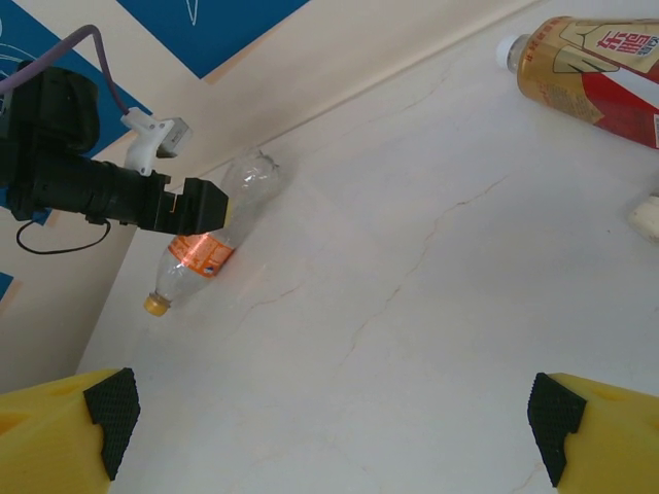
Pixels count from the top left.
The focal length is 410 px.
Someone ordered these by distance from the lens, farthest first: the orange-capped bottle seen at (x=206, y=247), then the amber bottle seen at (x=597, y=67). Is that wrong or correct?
correct
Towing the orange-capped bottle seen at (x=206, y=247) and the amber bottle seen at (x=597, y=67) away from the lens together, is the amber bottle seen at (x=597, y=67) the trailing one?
yes
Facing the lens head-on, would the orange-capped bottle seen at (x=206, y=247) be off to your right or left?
right
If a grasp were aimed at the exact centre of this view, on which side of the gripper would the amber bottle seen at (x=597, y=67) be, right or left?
right
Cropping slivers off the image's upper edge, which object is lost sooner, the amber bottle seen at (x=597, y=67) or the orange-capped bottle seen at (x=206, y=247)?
the amber bottle
